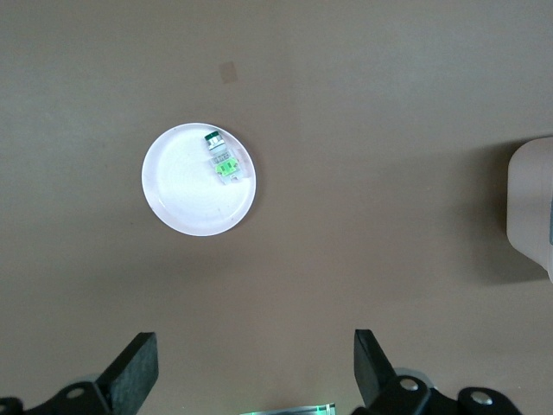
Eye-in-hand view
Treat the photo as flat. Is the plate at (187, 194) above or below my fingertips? Above.
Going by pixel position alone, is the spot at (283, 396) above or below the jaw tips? Below.
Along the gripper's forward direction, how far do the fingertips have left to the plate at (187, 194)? 16 inches.
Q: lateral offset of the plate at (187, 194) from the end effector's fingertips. 6 inches to the left.
